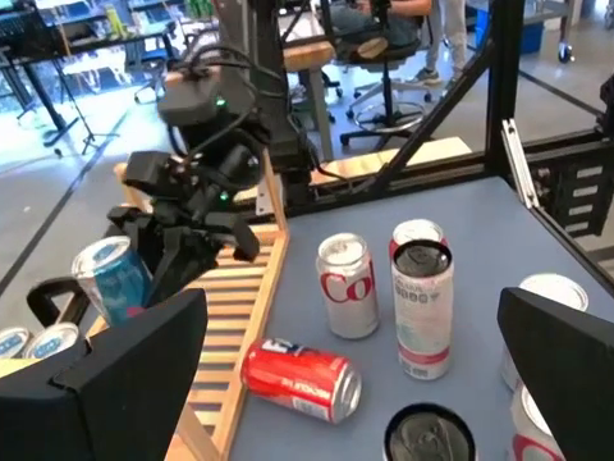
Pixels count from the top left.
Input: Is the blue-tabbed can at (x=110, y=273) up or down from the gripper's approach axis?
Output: down
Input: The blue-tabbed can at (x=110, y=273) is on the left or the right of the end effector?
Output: left
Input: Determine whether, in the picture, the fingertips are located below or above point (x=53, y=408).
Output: above
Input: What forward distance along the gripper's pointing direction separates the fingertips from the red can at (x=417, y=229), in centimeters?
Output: 34.0 cm
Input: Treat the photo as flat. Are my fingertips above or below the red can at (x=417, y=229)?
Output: below
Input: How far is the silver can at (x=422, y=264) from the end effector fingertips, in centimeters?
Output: 28.5 cm
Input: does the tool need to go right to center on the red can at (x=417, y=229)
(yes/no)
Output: yes
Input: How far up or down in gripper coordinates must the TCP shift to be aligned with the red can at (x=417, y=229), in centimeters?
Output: 9.8 cm down
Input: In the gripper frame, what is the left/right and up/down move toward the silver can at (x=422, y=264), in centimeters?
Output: 8.8 cm right, 10.0 cm down
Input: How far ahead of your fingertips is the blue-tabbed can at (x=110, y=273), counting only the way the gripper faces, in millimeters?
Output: 229 mm
